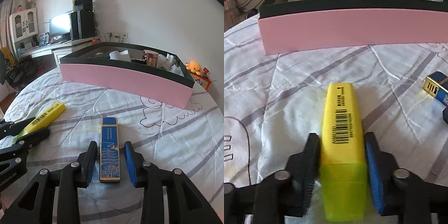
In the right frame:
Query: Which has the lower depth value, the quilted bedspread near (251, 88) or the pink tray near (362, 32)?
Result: quilted bedspread
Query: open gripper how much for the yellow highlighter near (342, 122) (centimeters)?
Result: 2.4
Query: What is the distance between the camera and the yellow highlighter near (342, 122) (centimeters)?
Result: 11.8
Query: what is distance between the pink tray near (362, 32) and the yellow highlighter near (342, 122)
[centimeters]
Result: 13.0
